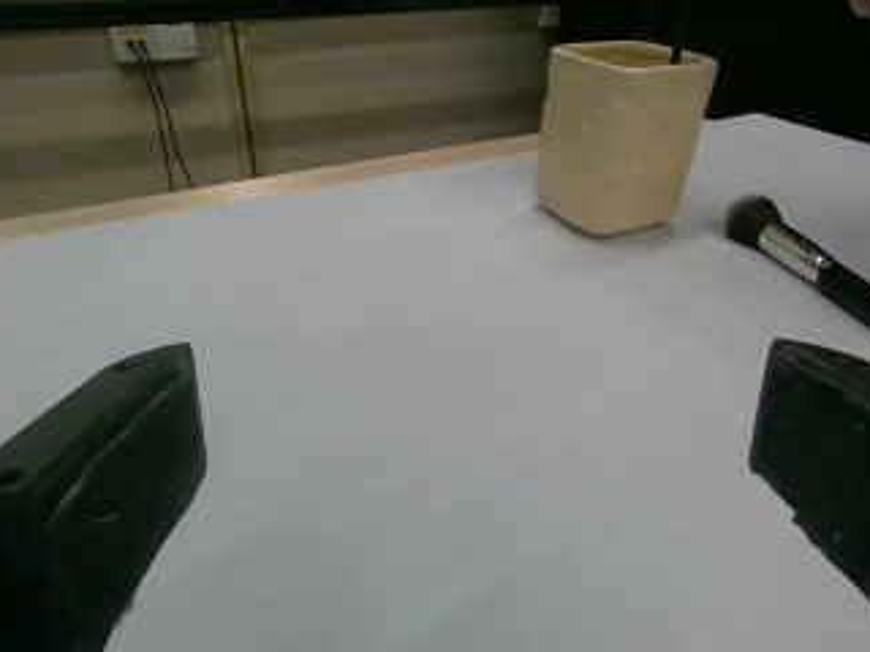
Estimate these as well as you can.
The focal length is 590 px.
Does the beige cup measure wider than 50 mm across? yes
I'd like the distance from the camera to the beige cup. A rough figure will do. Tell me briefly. The camera depth at the beige cup is 340 mm.
